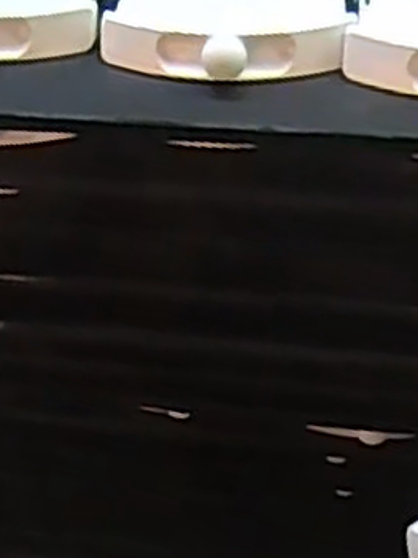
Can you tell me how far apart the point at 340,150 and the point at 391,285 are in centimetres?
3.9

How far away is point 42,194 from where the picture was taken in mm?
269

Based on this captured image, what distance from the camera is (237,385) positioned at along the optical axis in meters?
0.301

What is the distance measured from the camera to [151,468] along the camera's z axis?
12.80 inches

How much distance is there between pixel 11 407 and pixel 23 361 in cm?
2.5

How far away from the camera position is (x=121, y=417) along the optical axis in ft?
1.032

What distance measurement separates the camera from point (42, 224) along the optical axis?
0.272 m

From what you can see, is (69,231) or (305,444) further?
(305,444)

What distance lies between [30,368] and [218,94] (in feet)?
0.357

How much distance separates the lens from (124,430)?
1.042 ft

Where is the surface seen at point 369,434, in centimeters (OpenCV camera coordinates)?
(4.7, 4.6, 30.4)

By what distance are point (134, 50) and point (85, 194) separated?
0.041 m

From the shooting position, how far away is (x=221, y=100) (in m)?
0.241

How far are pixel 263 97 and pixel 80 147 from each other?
5.0 cm

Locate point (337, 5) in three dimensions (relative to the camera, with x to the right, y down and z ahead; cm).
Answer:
(3.0, -6.5, 25.2)

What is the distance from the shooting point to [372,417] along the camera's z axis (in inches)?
11.86

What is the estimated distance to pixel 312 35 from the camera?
0.240 metres

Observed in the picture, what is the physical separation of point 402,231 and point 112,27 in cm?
8.5

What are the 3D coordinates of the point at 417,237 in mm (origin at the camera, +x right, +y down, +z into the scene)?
(49, -10, 250)
